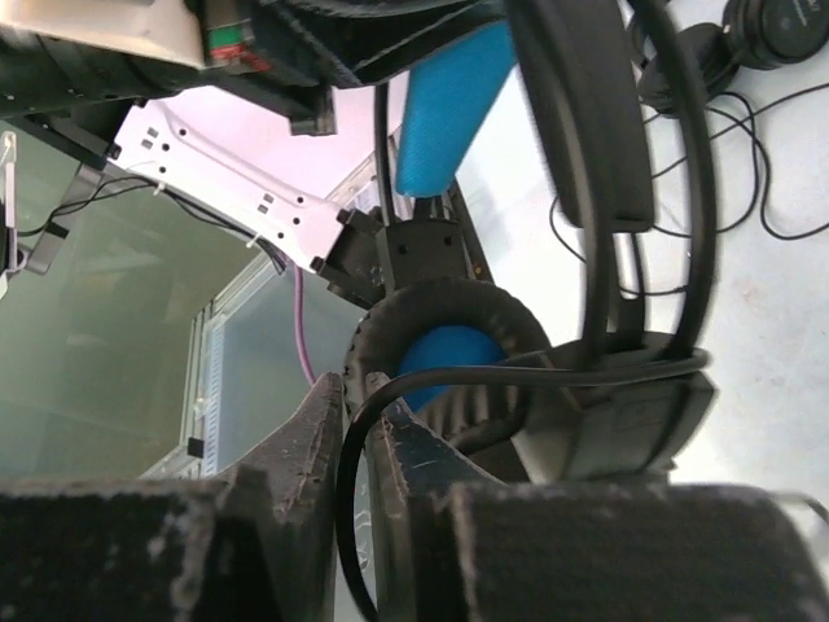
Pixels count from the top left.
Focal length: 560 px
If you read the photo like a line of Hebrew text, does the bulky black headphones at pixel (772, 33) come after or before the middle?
before
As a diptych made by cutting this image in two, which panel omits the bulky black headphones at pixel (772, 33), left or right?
left
